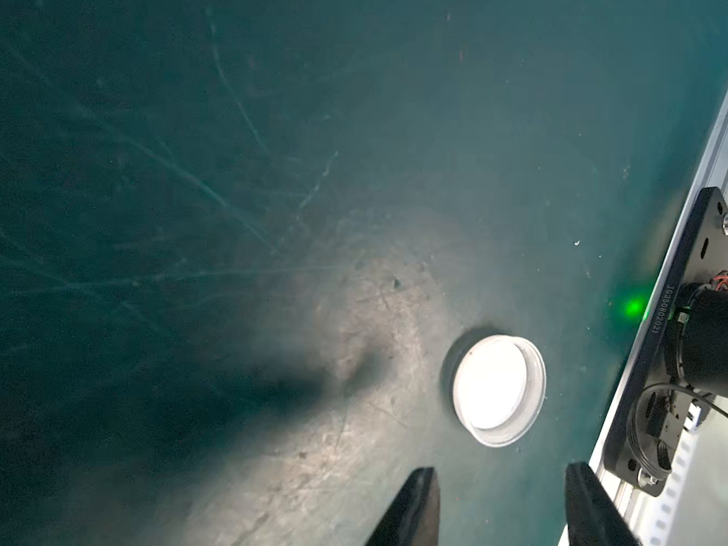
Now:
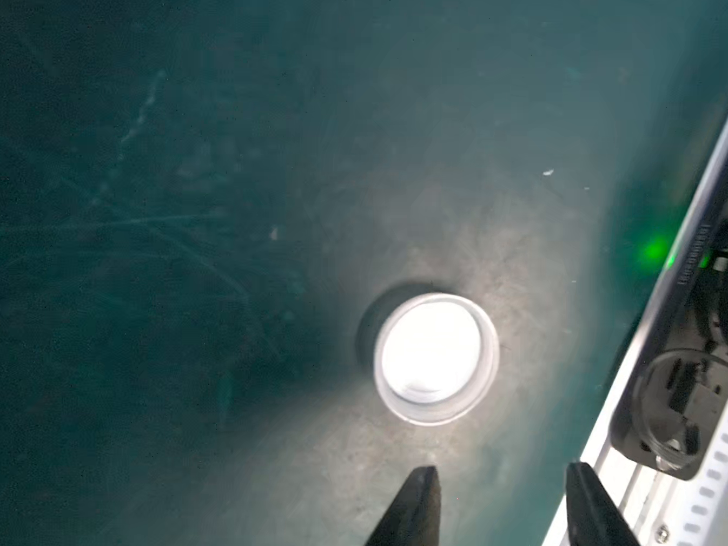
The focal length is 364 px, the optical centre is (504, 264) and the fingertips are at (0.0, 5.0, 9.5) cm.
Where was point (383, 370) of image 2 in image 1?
[459, 397]
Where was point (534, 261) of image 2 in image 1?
[563, 312]
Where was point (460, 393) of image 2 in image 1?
[512, 418]
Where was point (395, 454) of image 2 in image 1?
[468, 470]
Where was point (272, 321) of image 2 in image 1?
[386, 353]
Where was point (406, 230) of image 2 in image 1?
[482, 283]
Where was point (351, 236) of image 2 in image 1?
[445, 285]
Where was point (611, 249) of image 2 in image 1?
[612, 304]
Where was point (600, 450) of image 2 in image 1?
[596, 468]
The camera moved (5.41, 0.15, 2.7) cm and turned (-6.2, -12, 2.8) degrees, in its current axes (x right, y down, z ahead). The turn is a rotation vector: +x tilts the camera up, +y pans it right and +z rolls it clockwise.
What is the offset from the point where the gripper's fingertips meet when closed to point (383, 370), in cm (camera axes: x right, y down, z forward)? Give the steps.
Match in image 1: (459, 397)
Lens distortion: small
Without the rotation = (459, 397) rotated by (6.2, 12, -2.8) degrees = (541, 354)
Parallax in x = 541 - 383 = 158 px
Pixels from centre = 541 - 504 = 37 px
Depth = (focal length * move right - pixels from centre * move ahead) / parallax = (364 * 5.41 - 37 * 2.7) / 158 = (1969.24 - 99.9) / 158 = 1869.34 / 158 = 11.8 cm
Right of the camera ≈ -3.9 cm
Down from the camera ≈ 3.2 cm
From the fingertips = (right, down, depth) - fingertips = (-3.9, 3.2, 11.8) - (0.0, 5.0, 9.5) = (-3.9, -1.8, 2.3) cm
If I closed now, would that point be between the fingertips? no
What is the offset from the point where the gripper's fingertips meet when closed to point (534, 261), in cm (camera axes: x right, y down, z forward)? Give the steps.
Match in image 1: (563, 312)
Lens distortion: small
Without the rotation = (563, 312) rotated by (6.2, 12, -2.8) degrees = (646, 269)
Parallax in x = 646 - 534 = 112 px
Pixels from centre = 646 - 504 = 142 px
Depth = (focal length * move right - pixels from centre * move ahead) / parallax = (364 * 5.41 - 142 * 2.7) / 112 = (1969.24 - 383.4) / 112 = 1585.84 / 112 = 14.2 cm
Right of the camera = (x - centre x) * depth / focal length = (534 - 504) * 14.2 / 364 = 1.2 cm
Down from the camera = (y - centre y) * depth / focal length = (261 - 264) * 14.2 / 364 = -0.1 cm
From the fingertips = (right, down, depth) - fingertips = (1.2, -0.1, 14.2) - (0.0, 5.0, 9.5) = (1.2, -5.1, 4.7) cm
If I closed now, would that point be between the fingertips? no
